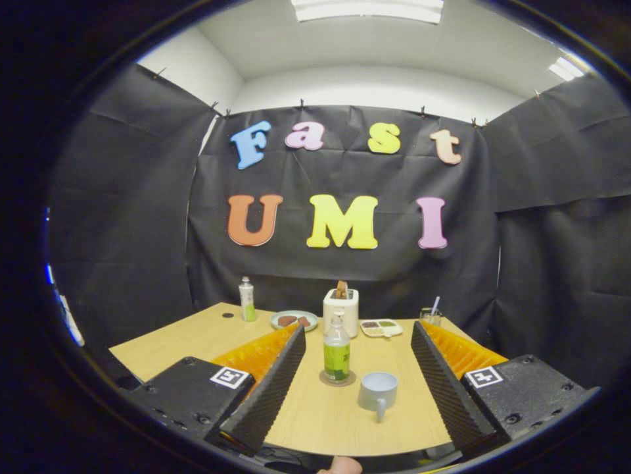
How far away does the surface at (x=521, y=313) sit from the point where this was shot?

Approximately 57.9 cm

How far away does the small bottle at (x=247, y=299) sit from the point where this was shot?

Approximately 81.3 cm

How far away does the coaster at (x=326, y=380) sit from the point where this was shot?

Approximately 40.8 cm

How far away does the cup at (x=378, y=393) sit from the point where this was shot?

Approximately 27.5 cm

How far away does the juice bottle at (x=336, y=352) sit from the point where this was shot?

Approximately 41.0 cm

